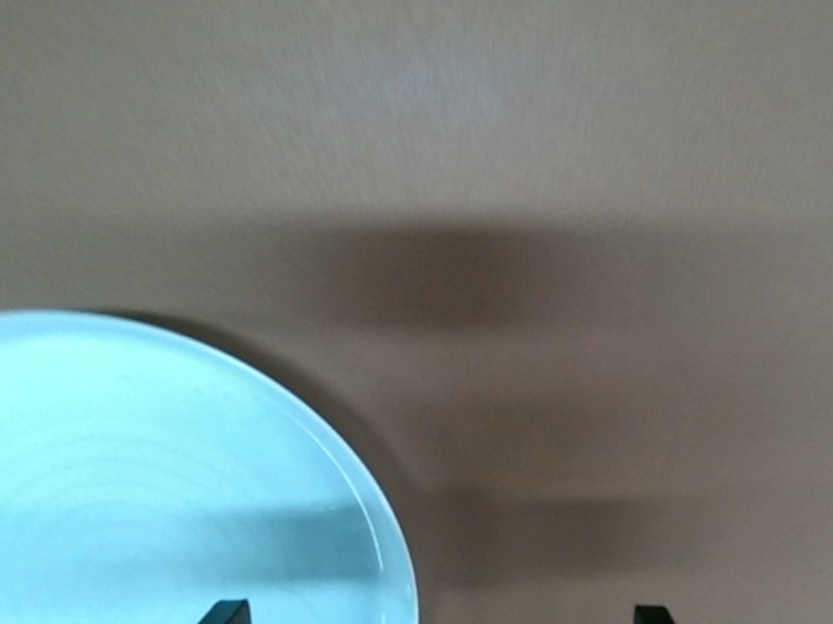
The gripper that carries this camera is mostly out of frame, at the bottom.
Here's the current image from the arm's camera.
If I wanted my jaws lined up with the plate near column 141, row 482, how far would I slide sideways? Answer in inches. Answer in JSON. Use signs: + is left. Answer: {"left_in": 3.9}
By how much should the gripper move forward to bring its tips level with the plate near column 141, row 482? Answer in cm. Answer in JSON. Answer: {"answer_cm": 4.3}
